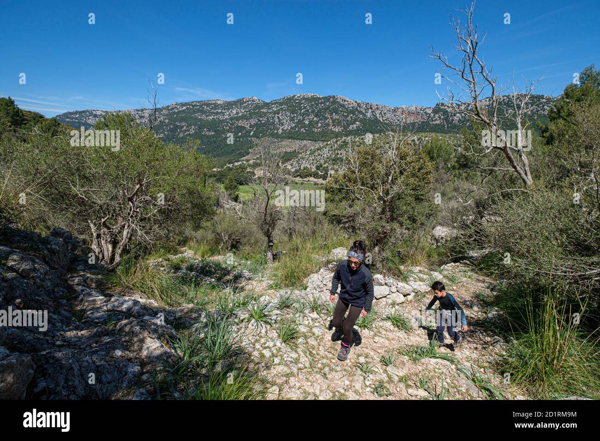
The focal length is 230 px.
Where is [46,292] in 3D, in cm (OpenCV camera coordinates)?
(-382, 109, 352)

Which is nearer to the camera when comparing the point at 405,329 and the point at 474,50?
the point at 405,329

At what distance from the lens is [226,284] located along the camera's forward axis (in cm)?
734

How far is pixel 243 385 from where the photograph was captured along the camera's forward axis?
107 inches

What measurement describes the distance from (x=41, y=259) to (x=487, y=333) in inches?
323

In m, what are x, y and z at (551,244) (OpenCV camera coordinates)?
(4.34, 0.41, 4.03)

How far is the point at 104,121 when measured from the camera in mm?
18047

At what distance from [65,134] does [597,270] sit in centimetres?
1316

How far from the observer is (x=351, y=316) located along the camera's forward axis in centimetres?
371

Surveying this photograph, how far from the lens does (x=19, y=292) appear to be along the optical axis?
292cm

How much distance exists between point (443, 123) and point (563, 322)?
241 ft

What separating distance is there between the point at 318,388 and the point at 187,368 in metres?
1.71

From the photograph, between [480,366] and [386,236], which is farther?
[386,236]

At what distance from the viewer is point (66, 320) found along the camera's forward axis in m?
3.03

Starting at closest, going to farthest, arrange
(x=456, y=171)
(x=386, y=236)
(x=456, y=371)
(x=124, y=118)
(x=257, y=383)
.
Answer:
1. (x=257, y=383)
2. (x=456, y=371)
3. (x=386, y=236)
4. (x=124, y=118)
5. (x=456, y=171)

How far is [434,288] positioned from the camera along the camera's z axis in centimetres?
416

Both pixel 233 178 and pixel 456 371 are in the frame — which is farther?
pixel 233 178

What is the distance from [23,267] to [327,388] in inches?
187

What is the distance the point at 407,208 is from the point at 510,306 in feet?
10.9

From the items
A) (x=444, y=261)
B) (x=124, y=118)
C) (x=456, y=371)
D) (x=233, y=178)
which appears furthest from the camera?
(x=233, y=178)

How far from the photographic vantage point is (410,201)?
735cm

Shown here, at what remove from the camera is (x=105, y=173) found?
6109 millimetres

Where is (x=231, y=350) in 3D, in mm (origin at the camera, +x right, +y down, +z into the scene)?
(-1012, 1912, 3424)
